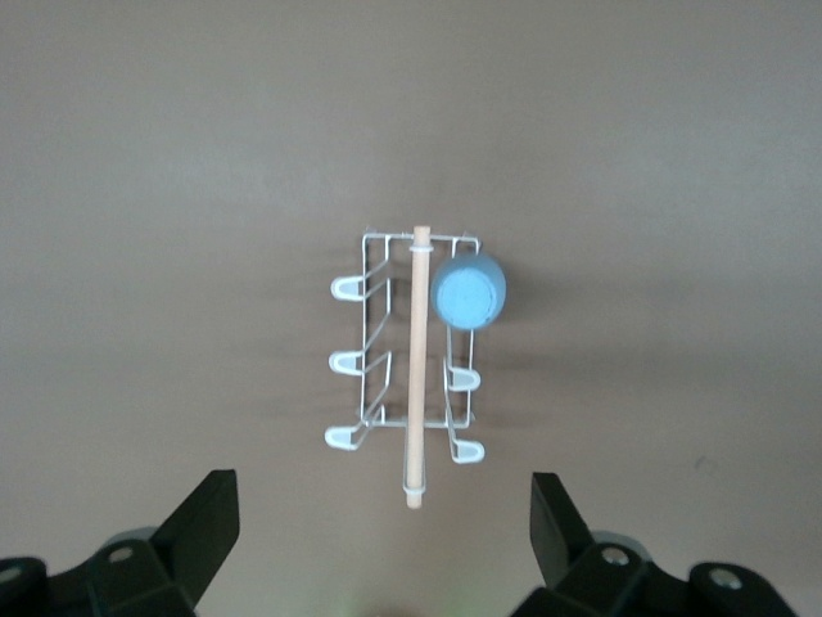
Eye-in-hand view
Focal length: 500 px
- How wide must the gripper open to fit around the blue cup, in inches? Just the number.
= 2.6
